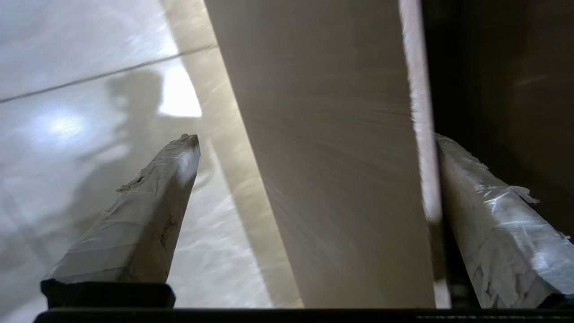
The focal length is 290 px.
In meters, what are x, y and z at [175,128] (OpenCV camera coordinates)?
(-0.163, -0.049, 0.419)

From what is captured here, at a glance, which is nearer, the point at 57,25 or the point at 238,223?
the point at 57,25

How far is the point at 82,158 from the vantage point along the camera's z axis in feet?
1.28

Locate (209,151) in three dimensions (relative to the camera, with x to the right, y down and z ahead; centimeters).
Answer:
(-12.3, -1.7, 45.1)

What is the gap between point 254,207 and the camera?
1.659ft

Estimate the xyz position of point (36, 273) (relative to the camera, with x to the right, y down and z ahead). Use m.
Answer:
(-0.373, 0.165, 0.424)

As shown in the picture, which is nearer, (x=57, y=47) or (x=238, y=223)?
(x=57, y=47)

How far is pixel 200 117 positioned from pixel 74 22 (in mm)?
185

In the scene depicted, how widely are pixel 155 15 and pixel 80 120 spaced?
169 millimetres

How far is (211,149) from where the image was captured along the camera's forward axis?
451 millimetres

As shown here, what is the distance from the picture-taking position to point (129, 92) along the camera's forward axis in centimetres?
38.5

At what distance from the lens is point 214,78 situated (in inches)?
16.51

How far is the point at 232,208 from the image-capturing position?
49.3 cm

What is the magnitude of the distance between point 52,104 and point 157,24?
0.17 m

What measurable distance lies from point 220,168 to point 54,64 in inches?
9.78

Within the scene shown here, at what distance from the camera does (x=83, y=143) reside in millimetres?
385

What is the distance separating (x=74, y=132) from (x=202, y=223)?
0.23m

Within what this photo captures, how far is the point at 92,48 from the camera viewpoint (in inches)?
14.17

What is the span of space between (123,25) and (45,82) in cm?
11.9

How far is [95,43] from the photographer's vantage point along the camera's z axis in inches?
14.15
